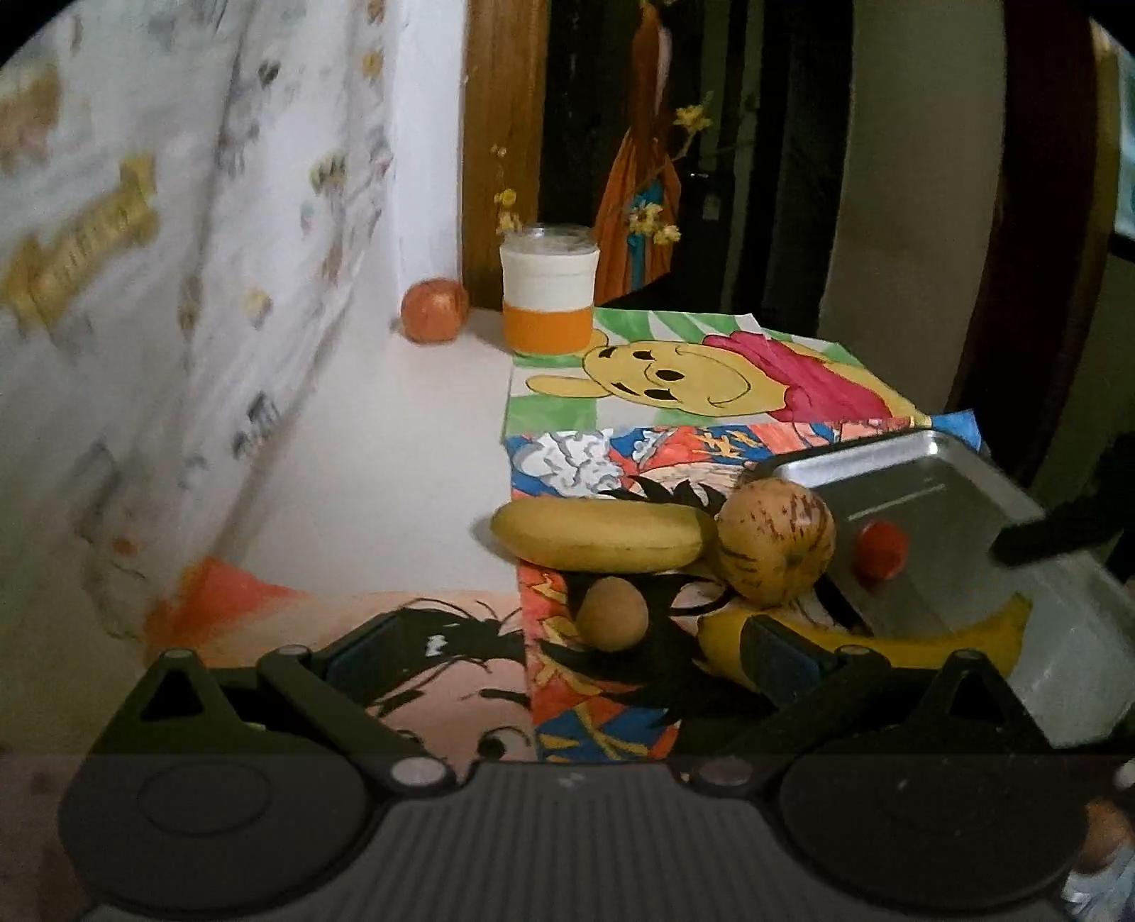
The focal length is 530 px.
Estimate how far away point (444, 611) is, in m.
0.207
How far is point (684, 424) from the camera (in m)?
0.360
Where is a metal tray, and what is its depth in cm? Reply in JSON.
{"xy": [944, 483], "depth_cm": 30.0}
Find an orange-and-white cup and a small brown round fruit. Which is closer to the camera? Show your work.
Orange-and-white cup: at (548, 298), depth ≈ 41.4 cm
Small brown round fruit: at (612, 612), depth ≈ 18.9 cm
Compare the depths: 18.9 < 41.4
Closer to the camera: small brown round fruit
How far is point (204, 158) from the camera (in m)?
0.124
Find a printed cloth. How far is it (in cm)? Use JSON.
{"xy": [178, 284], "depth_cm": 12.9}
